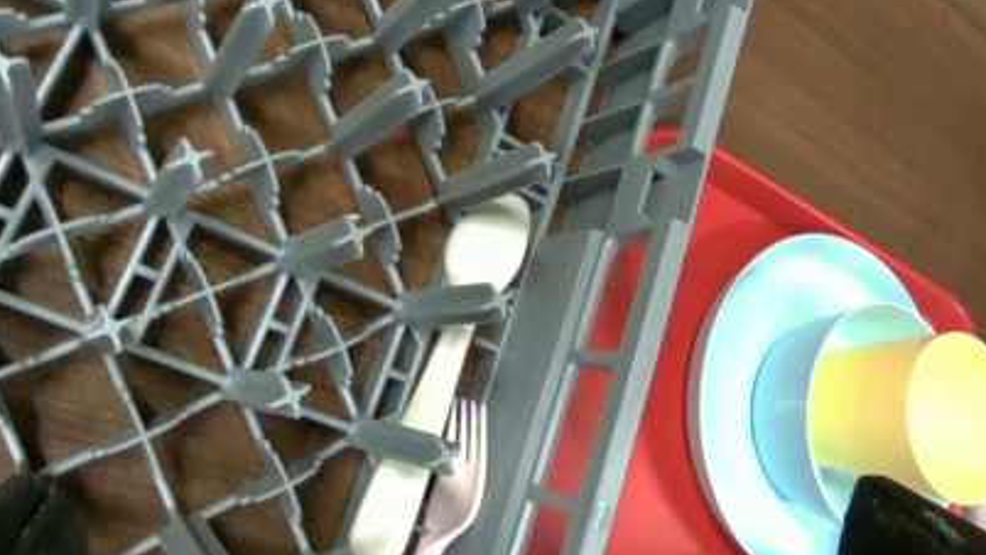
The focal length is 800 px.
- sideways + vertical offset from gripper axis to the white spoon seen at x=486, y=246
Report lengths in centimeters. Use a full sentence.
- The in-plane displacement from the gripper axis to the white spoon seen at x=486, y=246 amounts to 1.0 cm to the right and 7.9 cm down.
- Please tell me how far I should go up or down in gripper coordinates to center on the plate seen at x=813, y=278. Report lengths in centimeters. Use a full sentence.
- The up/down offset of the plate seen at x=813, y=278 from the tool axis, in the gripper frame, is 14.2 cm down.
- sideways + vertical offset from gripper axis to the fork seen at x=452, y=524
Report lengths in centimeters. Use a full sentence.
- Aligning the claw with the fork seen at x=452, y=524 in the gripper frame takes 0.3 cm to the left and 16.1 cm down.
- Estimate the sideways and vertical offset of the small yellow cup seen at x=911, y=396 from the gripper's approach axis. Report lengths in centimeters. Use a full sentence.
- In the gripper's frame, pointing the fingers straight at the small yellow cup seen at x=911, y=396 calls for a shift of 19.4 cm to the right and 14.0 cm down.
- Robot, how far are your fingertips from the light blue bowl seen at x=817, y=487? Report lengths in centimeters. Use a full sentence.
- The light blue bowl seen at x=817, y=487 is located 33.8 cm from the end effector's fingertips.
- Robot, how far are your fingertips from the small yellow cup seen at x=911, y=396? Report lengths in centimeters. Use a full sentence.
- The small yellow cup seen at x=911, y=396 is located 31.6 cm from the end effector's fingertips.
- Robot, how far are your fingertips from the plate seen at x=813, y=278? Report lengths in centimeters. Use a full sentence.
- The plate seen at x=813, y=278 is located 39.5 cm from the end effector's fingertips.
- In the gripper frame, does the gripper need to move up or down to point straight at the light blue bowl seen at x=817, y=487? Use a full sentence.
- For pointing at the light blue bowl seen at x=817, y=487, the required vertical shift in the gripper frame is down.
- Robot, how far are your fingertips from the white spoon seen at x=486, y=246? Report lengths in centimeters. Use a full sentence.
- The white spoon seen at x=486, y=246 is located 24.1 cm from the end effector's fingertips.
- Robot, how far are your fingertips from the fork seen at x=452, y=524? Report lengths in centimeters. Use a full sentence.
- The fork seen at x=452, y=524 is located 22.4 cm from the end effector's fingertips.
